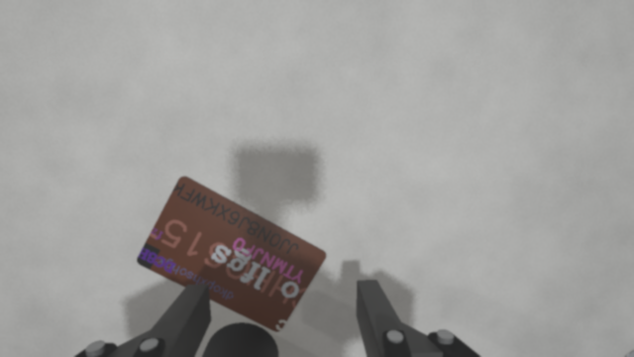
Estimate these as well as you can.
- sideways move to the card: 3.0 centimetres left
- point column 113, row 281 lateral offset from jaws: 9.2 centimetres left
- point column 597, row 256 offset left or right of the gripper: 17.3 centimetres right
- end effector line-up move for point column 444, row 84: 7.9 centimetres right / 9.1 centimetres up
